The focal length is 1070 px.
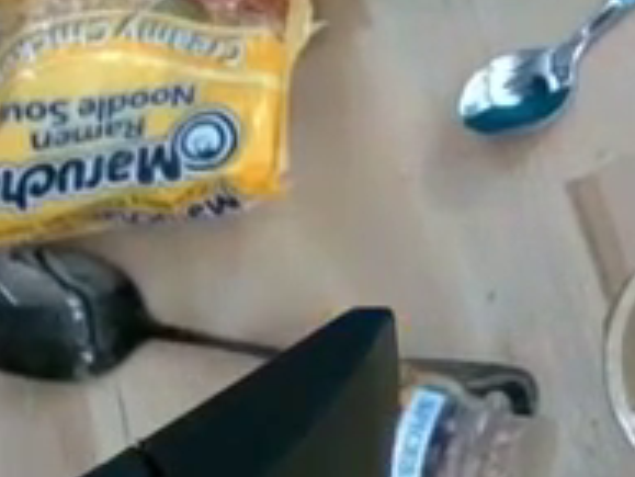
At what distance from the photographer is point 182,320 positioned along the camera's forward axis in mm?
385

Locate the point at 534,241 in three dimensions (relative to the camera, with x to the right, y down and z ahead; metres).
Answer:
(0.071, 0.001, 0.344)

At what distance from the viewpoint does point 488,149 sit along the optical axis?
14.04 inches

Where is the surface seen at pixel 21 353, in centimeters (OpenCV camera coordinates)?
(-9.2, 3.7, 37.9)

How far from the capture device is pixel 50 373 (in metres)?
0.382

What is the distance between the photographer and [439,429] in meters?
0.306

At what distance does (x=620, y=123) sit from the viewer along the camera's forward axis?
340 millimetres

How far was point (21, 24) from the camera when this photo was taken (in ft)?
1.250

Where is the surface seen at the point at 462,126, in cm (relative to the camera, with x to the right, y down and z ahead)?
(5.0, -3.8, 36.2)

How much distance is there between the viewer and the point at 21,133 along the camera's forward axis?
0.366 metres

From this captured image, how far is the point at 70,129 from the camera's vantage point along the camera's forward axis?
362 mm

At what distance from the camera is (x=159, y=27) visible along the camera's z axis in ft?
1.196

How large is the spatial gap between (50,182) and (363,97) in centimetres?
10.3
